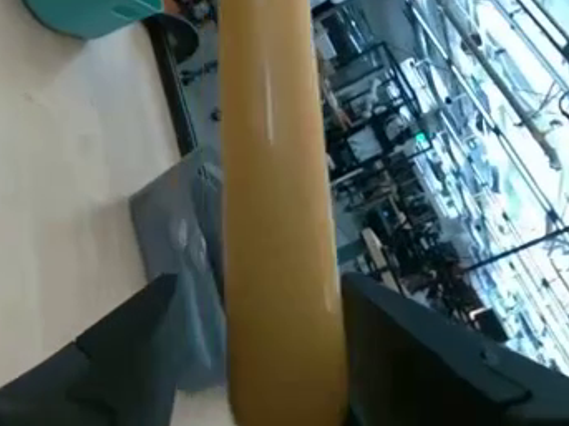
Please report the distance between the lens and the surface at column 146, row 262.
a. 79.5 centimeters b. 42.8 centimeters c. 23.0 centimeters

b

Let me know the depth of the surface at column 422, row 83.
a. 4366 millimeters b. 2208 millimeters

a

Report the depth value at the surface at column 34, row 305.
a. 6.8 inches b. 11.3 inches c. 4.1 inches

b

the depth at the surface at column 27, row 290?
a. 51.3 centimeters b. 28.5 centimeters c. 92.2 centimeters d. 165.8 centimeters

b

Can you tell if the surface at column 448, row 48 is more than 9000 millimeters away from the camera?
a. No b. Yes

a

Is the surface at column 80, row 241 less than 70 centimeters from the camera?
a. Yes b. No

a

